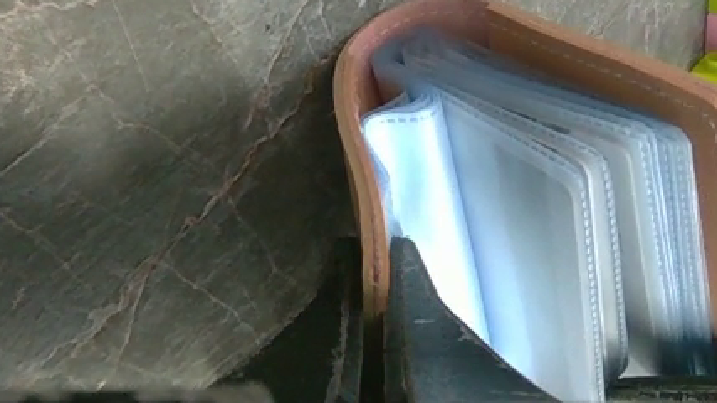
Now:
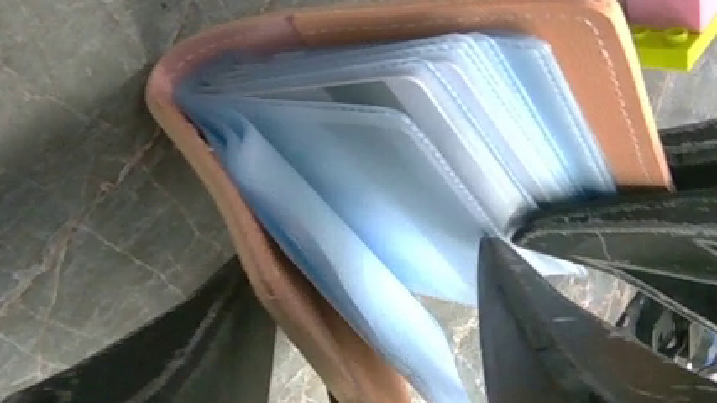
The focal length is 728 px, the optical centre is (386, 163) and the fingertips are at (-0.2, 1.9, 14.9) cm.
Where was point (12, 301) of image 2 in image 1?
[85, 342]
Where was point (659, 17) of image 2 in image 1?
out of view
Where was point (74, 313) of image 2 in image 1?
[146, 353]
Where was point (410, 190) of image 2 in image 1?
[539, 256]
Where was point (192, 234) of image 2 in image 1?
[269, 269]
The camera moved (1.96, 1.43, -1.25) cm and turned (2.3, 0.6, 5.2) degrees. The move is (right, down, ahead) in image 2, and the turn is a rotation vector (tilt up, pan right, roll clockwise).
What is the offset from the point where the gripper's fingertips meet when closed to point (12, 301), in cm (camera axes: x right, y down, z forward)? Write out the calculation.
Match in image 1: (85, 342)
Lens distortion: small
With the camera's turn undone = (85, 342) rotated by (-2.3, -0.6, -5.2) degrees = (92, 402)
Shift in y = 402 - 301 = 101 px
Pixels from centre = 402 - 163 = 239 px
Depth = (focal length * move down - pixels from centre * move ahead) / shift = (728 * 1.43 - 239 * (-1.25)) / 101 = (1041.04 - (-298.75)) / 101 = 1339.79 / 101 = 13.3 cm
Right of the camera = (x - centre x) * depth / focal length = (12 - 386) * 13.3 / 728 = -6.8 cm
Down from the camera = (y - centre y) * depth / focal length = (301 - 163) * 13.3 / 728 = 2.5 cm
Offset = (right, down, depth) - fingertips = (-6.8, 2.5, 13.3) - (-0.2, 1.9, 14.9) = (-6.6, 0.6, -1.6) cm
Between the fingers? no
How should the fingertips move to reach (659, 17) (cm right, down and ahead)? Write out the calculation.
Match in image 1: out of view, so can't triangulate
Depth: about 30.8 cm
Right of the camera = (x - centre x) * depth / focal length = (659 - 386) * 30.8 / 728 = 11.5 cm
Down from the camera = (y - centre y) * depth / focal length = (17 - 163) * 30.8 / 728 = -6.2 cm
Offset = (right, down, depth) - fingertips = (11.5, -6.2, 30.8) - (-0.2, 1.9, 14.9) = (11.7, -8.1, 15.9) cm
Between the fingers? no
